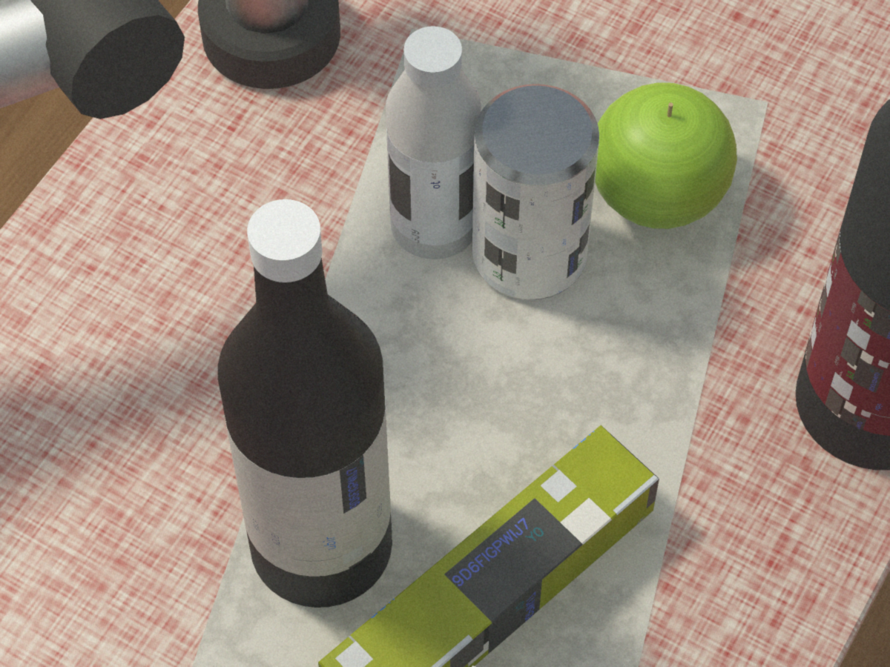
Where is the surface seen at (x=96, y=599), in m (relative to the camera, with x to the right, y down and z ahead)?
(-0.183, 0.140, 1.118)

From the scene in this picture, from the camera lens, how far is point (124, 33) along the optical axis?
1.013 metres

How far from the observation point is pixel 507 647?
1103mm

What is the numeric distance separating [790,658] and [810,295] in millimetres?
223

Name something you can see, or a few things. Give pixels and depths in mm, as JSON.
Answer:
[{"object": "can", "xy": [533, 190], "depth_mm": 1113}]

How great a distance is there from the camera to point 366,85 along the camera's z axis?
129.1 centimetres

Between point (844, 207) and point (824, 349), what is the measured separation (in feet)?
0.552

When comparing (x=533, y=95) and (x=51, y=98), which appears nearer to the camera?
(x=533, y=95)

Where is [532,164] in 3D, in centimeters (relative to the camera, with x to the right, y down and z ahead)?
(4.5, -8.8, 111.1)

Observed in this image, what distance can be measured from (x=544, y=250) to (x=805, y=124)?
0.212m

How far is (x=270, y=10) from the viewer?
124.9cm

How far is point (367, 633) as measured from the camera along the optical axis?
3.493 ft

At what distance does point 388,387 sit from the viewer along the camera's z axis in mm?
1183

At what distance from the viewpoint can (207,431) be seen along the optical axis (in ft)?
3.835

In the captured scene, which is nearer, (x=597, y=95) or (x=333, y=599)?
(x=333, y=599)

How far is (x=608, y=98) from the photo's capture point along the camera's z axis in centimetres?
128.5

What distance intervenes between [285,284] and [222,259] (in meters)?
0.348
